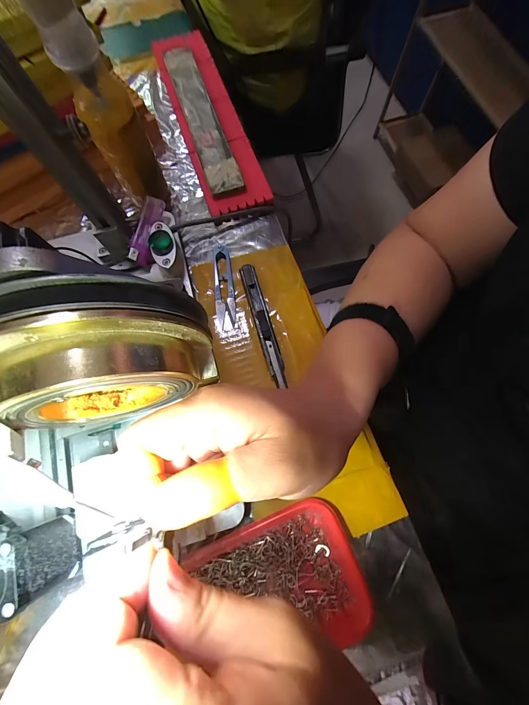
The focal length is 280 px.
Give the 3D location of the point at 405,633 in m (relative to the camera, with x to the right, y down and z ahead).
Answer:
(0.118, 0.235, 0.236)

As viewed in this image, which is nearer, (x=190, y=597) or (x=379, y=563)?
(x=190, y=597)

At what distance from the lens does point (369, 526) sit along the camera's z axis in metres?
0.259

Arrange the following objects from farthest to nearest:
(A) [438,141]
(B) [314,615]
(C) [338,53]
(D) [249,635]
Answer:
(A) [438,141] → (C) [338,53] → (B) [314,615] → (D) [249,635]

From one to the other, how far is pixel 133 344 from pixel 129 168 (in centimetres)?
29.6

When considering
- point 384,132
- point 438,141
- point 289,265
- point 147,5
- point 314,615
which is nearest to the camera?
point 314,615

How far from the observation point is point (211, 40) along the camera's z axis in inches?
24.98

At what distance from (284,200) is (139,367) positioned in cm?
100.8

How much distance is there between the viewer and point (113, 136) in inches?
11.16

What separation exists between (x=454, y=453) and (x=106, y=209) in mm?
432

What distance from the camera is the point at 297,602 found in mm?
239

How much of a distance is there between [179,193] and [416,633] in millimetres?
532

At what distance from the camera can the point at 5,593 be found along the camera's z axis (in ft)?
0.533

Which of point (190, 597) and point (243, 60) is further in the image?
point (243, 60)

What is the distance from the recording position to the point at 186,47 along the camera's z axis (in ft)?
1.456

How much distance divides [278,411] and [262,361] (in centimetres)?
16.3

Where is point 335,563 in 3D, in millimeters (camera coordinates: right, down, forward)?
(62, 186, 248)

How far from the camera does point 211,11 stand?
25.82 inches

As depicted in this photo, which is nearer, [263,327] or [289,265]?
[263,327]

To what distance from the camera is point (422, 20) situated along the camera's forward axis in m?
0.972

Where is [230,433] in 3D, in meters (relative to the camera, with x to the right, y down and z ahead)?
(-0.017, 0.041, 0.141)

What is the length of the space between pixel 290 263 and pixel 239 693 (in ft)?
1.102

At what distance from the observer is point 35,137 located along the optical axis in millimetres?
205
